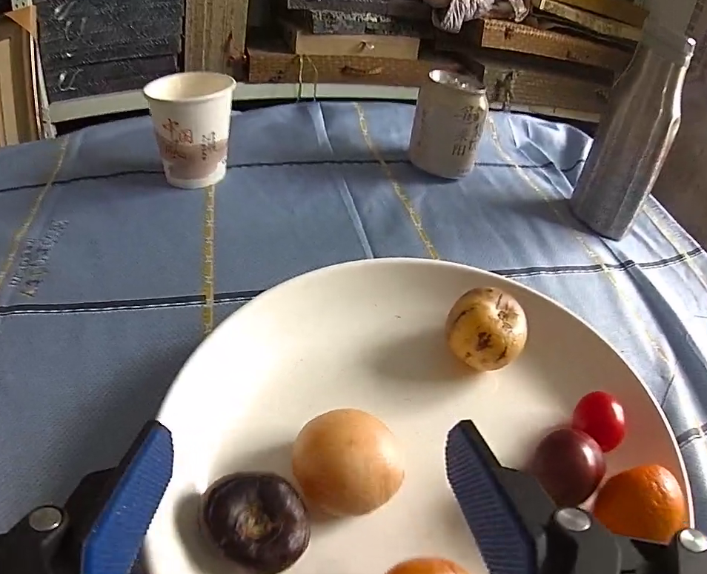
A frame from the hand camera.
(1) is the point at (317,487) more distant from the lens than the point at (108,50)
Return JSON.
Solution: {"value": false}
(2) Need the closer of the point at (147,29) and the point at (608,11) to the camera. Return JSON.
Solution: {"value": "point at (147,29)"}
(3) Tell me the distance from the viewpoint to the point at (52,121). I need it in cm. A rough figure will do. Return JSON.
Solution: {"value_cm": 99}
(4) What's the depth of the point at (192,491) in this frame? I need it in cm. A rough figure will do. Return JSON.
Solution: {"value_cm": 16}
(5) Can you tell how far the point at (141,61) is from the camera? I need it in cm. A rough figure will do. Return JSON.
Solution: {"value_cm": 99}
